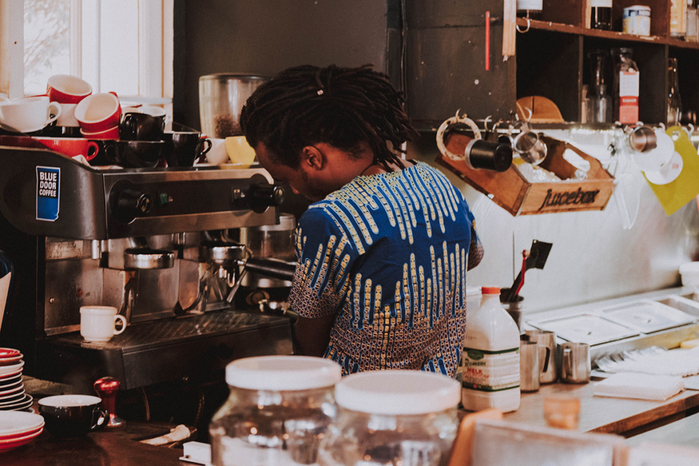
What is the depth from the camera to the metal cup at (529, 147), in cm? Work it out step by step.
Opposite edges: (517, 135), (542, 161)
Actual size across the view ≈ 11.9 cm
Size in the image = √((542 − 517)² + (161 − 135)²) = 36 px
Focal length ≈ 800 px
Distance from the camera = focal length × actual size ÷ size in the image = 800 × 11.9 ÷ 36 = 264.4 cm
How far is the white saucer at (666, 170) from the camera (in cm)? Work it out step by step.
Opposite edges: (647, 179), (682, 157)
Actual size across the view ≈ 17.2 cm
Size in the image = √((682 − 647)² + (179 − 157)²) = 41 px
Distance from the camera = focal length × actual size ÷ size in the image = 800 × 17.2 ÷ 41 = 335.6 cm
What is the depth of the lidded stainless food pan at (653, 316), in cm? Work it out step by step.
Opposite edges: (601, 310), (694, 319)
Actual size across the view ≈ 39.4 cm
Size in the image = √((694 − 601)² + (319 − 310)²) = 93 px
Distance from the camera = focal length × actual size ÷ size in the image = 800 × 39.4 ÷ 93 = 338.9 cm
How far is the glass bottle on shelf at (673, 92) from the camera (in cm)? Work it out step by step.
Opposite edges: (675, 57), (674, 125)
Actual size across the view ≈ 28.2 cm
Size in the image = √((675 − 674)² + (125 − 57)²) = 68 px
Distance from the camera = focal length × actual size ÷ size in the image = 800 × 28.2 ÷ 68 = 331.8 cm
